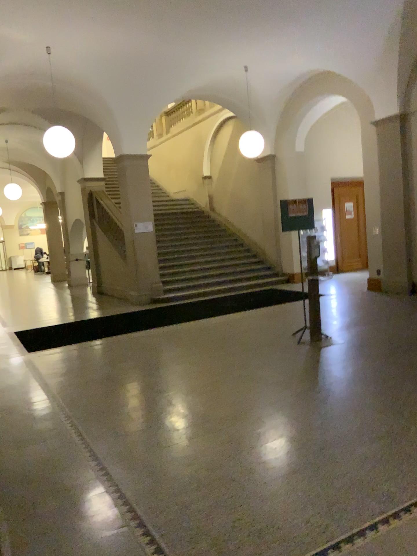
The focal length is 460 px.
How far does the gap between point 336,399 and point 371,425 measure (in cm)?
53

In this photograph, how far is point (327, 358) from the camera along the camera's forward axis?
4945 mm

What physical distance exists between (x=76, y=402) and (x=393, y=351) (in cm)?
328

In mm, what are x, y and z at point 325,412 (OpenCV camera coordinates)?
(923, 1099, 3621)

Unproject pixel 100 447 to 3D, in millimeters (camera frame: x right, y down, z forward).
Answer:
(-769, 1254, 3312)

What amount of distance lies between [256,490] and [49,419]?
6.78 feet

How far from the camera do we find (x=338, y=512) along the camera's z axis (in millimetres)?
2383

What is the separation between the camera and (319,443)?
10.3 feet

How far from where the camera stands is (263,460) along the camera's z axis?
2.96 meters

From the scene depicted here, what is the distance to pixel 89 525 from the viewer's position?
243cm

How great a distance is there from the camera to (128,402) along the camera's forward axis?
4.18 m

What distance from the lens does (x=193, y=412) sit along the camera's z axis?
151 inches

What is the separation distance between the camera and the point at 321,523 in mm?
2311

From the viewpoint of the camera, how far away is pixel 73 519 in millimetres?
2494

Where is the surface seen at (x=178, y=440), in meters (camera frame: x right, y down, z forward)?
(-0.21, 1.21, 3.33)
